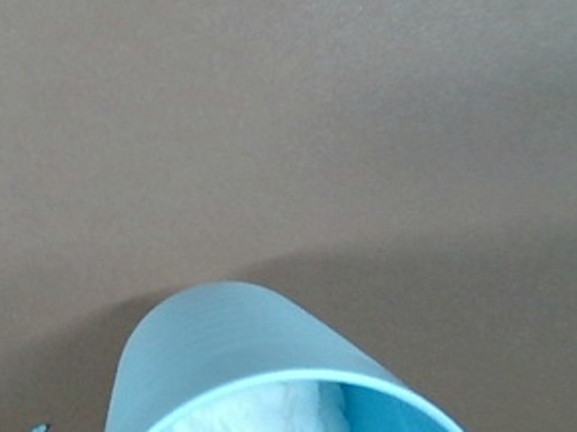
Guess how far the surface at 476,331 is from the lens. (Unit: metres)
0.25
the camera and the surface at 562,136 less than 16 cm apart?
No
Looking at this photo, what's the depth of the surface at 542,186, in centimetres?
25
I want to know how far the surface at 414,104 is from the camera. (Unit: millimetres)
242
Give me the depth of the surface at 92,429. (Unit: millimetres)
237
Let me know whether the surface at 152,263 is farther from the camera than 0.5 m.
No
